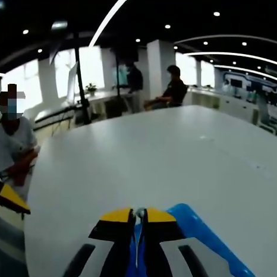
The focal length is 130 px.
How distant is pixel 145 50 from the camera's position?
11.659 ft

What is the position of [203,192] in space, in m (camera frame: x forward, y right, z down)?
(0.214, 0.133, 0.108)

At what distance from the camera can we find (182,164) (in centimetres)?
30.4

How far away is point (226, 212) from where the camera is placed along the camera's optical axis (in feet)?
0.519

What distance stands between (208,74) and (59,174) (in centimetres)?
640.9

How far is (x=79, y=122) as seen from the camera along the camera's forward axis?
1.964 m

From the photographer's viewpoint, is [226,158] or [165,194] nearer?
[165,194]

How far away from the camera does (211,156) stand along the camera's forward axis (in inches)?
12.85

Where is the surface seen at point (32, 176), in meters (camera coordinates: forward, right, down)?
(0.265, -0.319, 0.107)

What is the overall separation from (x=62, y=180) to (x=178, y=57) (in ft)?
16.592

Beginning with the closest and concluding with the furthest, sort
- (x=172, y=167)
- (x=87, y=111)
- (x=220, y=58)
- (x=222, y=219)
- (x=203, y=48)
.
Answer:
(x=222, y=219) → (x=172, y=167) → (x=87, y=111) → (x=203, y=48) → (x=220, y=58)

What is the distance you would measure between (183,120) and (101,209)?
1.831ft

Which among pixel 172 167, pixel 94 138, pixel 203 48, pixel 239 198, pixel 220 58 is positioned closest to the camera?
pixel 239 198

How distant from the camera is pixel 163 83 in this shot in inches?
130.43

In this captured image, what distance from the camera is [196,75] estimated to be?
4455mm

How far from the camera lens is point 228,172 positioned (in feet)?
0.839

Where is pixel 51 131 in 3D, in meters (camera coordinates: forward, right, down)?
(2.743, -2.263, -0.233)

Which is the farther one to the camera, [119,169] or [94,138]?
[94,138]

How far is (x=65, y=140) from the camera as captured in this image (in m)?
0.477

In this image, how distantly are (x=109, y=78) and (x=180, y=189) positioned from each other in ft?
13.217

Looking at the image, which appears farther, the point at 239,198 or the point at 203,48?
the point at 203,48

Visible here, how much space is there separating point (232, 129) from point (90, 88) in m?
2.744

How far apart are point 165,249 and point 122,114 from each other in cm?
229.0
